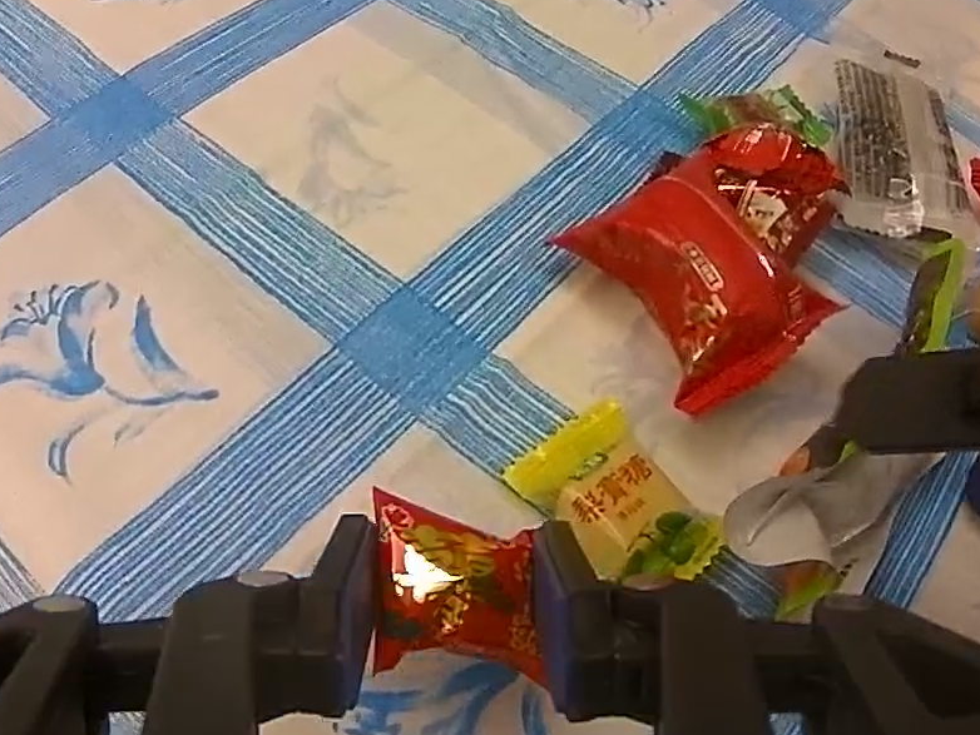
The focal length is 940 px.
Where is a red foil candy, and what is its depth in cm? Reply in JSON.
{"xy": [731, 303], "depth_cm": 20.6}
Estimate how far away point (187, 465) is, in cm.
20.0
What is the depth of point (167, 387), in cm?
21.0
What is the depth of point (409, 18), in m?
0.300
